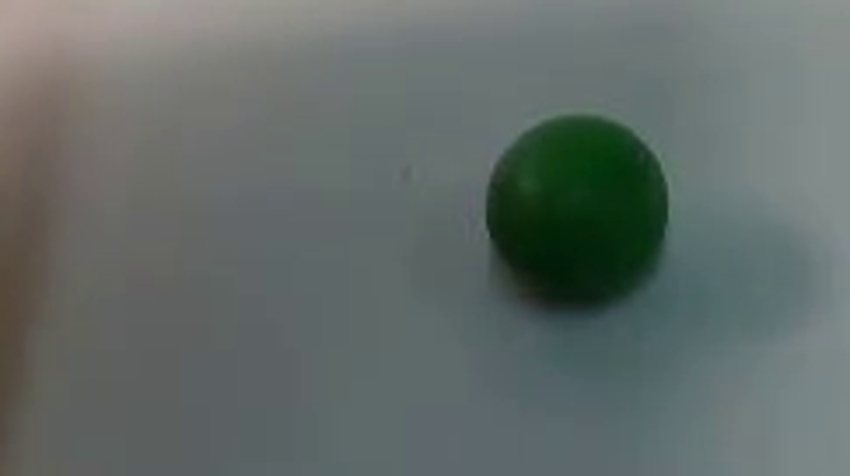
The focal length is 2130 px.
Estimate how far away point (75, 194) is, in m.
0.573
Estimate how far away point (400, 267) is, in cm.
54.1
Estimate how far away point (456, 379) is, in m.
0.515
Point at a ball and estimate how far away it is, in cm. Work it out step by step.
Position in the image: (578, 204)
Edge pixels: (578, 113), (578, 309)
Apparent size = 309 - 113 = 196 px
Physical size ≈ 4.8 cm
Distance = focal length · physical size / apparent size = 2130 · 4.8 / 196 = 52.2 cm
